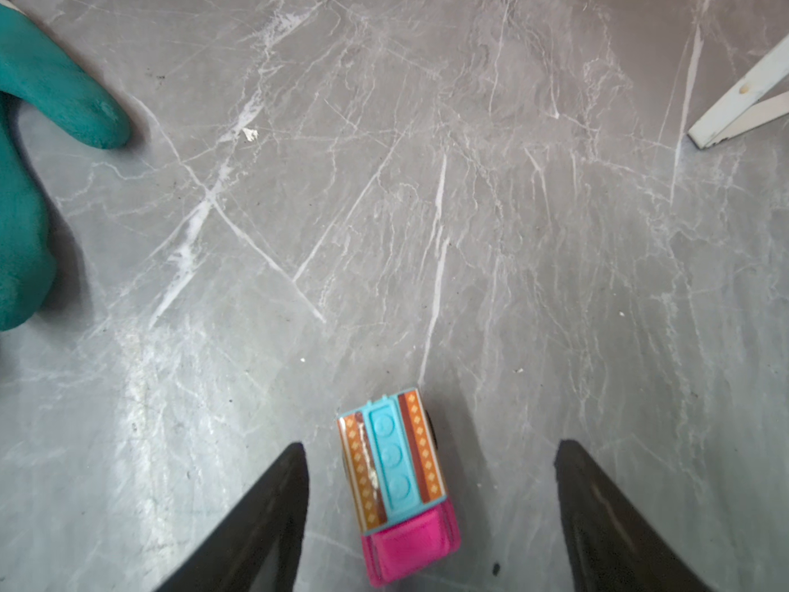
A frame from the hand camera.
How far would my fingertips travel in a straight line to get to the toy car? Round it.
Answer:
About 2 centimeters straight-line.
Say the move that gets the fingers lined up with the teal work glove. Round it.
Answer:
The offset is 14 centimeters to the left and 2 centimeters up.
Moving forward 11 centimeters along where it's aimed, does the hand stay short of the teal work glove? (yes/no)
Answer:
No
